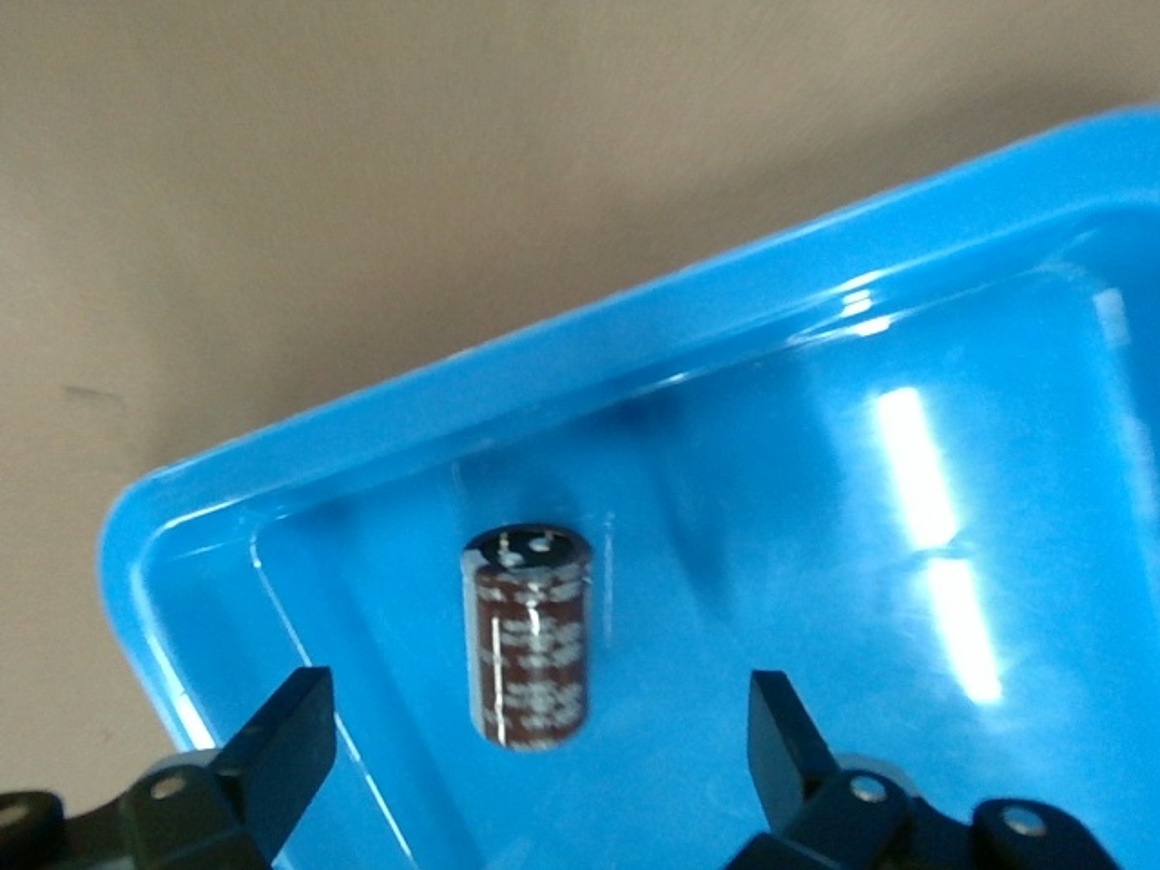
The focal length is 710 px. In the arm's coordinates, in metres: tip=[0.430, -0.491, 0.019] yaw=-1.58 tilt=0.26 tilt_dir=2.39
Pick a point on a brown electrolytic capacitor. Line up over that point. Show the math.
Brown electrolytic capacitor: at (530, 635)
Spot straight below the gripper: (541, 708)
Offset right in the image ≈ -0.002 m
Offset up in the image ≈ 0.020 m
Image right, in the arm's axes = (cos(yaw), sin(yaw)) = (cos(-1.58), sin(-1.58)) = (-0.009, -1.000)
Image up, in the arm's axes = (-sin(yaw), cos(yaw)) = (1.000, -0.009)
Move = offset right × image right + offset up × image up = -0.002 × (-0.009, -1.000) + 0.020 × (1.000, -0.009) = (0.020, 0.002) m
New position = tip + move = (0.430, -0.491) + (0.020, 0.002) = (0.450, -0.489) m
Distance to move = √(0.020² + 0.002²) = 0.02010 m
Lined up to begin with (within 0.02 m)? 0.02010 ≥ 0.02, so no
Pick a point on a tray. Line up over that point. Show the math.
Tray: at (546, 347)
Spot straight below the gripper: (541, 708)
Offset right in the image ≈ 0.006 m
Offset up in the image ≈ 0.086 m
Image right, in the arm's axes = (cos(yaw), sin(yaw)) = (cos(-1.58), sin(-1.58)) = (-0.009, -1.000)
Image up, in the arm's axes = (-sin(yaw), cos(yaw)) = (1.000, -0.009)
Move = offset right × image right + offset up × image up = 0.006 × (-0.009, -1.000) + 0.086 × (1.000, -0.009) = (0.086, -0.007) m
New position = tip + move = (0.430, -0.491) + (0.086, -0.007) = (0.516, -0.498) m
Distance to move = √(0.086² + (-0.007)²) = 0.086 m
Lined up to begin with (within 0.02 m)? 0.086 ≥ 0.02, so no
